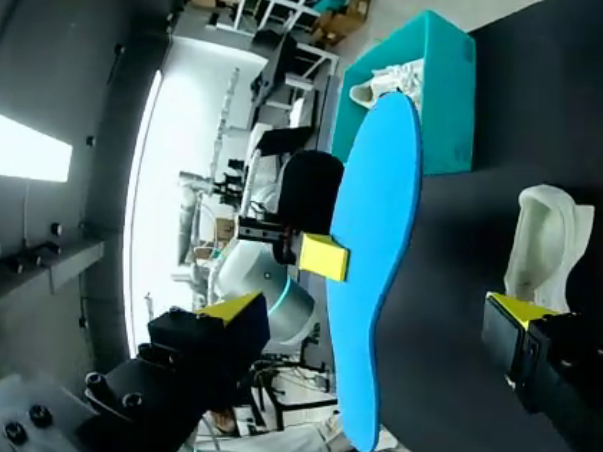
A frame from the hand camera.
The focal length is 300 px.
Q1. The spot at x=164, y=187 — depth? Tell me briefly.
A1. 433.4 cm.

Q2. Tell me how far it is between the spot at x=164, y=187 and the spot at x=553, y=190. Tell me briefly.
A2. Estimated: 478.0 cm.

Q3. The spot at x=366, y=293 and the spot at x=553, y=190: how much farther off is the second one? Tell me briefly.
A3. About 9.0 cm further away.

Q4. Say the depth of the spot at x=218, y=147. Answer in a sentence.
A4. The depth is 390.6 cm.

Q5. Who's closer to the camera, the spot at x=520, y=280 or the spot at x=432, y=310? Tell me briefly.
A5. The spot at x=520, y=280, I think.

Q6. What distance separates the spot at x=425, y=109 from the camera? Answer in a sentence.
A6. The camera is 43.4 cm from the spot at x=425, y=109.

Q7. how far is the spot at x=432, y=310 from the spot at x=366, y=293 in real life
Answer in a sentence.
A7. They're about 46.3 cm apart.

